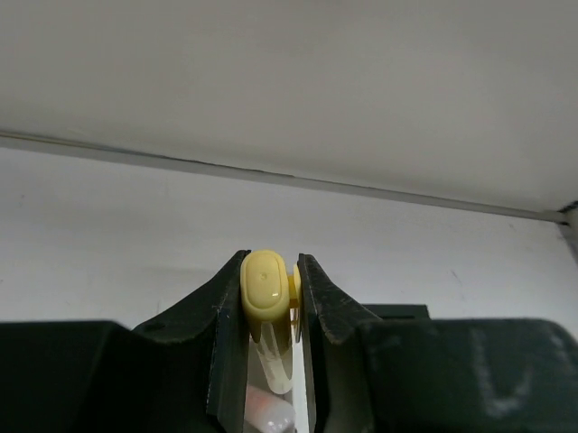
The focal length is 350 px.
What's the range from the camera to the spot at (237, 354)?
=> 10.3 cm
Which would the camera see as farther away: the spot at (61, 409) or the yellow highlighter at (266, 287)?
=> the yellow highlighter at (266, 287)
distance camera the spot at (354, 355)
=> 4.4 cm
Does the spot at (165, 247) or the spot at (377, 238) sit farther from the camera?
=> the spot at (377, 238)
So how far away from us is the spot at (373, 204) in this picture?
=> 51.7 cm
